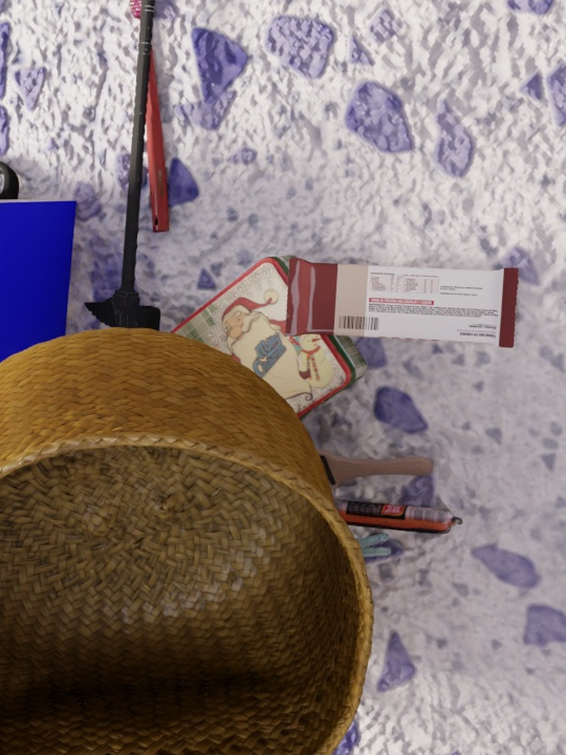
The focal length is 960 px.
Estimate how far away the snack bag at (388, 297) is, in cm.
67.1
